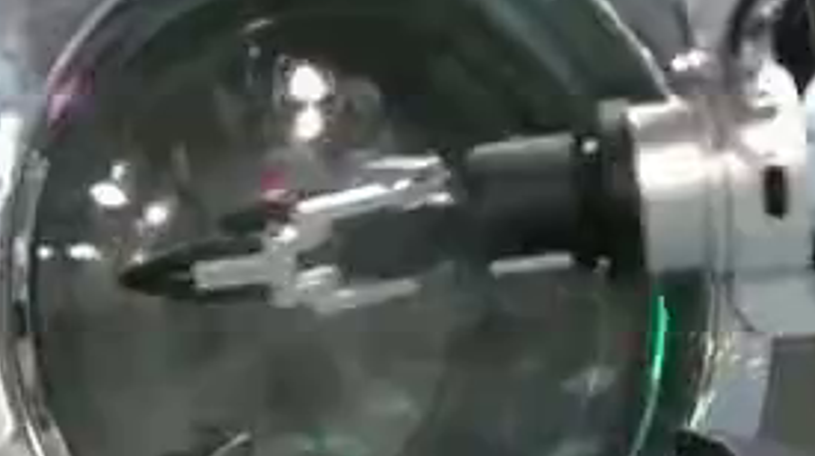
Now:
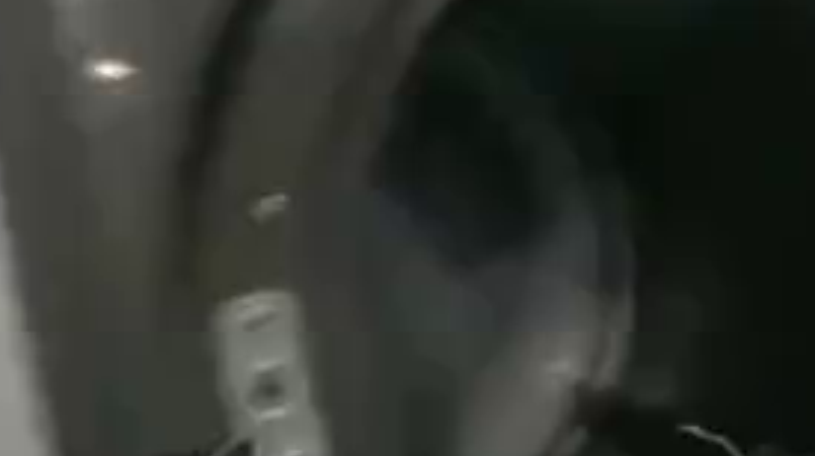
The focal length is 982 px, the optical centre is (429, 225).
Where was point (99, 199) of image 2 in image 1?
out of view
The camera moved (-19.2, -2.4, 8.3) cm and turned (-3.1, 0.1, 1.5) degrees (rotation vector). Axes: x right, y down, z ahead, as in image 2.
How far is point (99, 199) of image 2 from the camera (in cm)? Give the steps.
Same point in image 1: out of view, so can't triangulate
Estimated depth ≈ 39.7 cm
